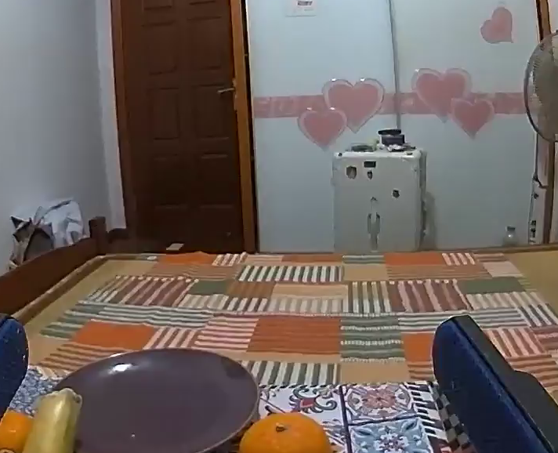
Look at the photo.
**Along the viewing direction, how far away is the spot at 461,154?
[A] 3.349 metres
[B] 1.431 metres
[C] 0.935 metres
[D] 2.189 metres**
D

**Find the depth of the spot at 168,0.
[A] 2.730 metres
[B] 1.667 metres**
A

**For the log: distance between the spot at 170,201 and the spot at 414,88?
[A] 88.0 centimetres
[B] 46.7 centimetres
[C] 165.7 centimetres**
C

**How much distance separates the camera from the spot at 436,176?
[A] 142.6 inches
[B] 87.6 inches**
B

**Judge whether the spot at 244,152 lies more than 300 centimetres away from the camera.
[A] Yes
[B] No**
B

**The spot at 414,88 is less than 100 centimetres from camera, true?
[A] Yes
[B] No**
B

